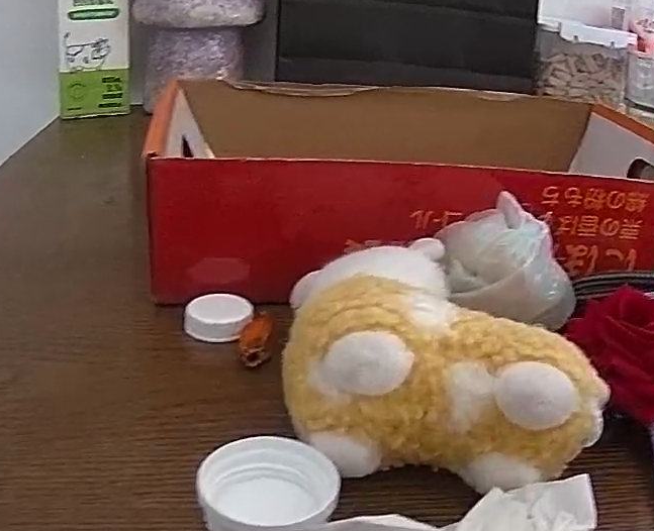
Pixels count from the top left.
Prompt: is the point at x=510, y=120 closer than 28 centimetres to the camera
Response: no

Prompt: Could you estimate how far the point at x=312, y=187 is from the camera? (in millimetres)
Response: 326

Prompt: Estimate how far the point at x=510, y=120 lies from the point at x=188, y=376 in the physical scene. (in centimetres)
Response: 36.7

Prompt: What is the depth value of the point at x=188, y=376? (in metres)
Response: 0.292

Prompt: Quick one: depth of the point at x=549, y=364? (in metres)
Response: 0.213

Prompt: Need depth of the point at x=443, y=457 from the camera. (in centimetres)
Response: 22.6

